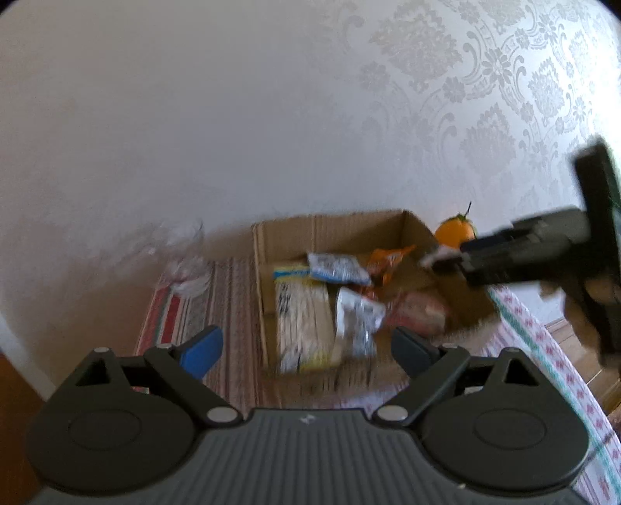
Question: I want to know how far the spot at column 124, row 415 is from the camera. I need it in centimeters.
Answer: 5.0 centimeters

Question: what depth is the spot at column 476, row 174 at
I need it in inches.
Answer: 18.2 inches

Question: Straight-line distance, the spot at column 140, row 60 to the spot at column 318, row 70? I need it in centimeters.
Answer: 24.9 centimeters

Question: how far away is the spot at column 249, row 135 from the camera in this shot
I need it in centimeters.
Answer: 36.8 centimeters

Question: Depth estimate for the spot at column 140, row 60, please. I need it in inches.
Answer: 10.7 inches

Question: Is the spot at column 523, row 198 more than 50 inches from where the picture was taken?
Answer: no

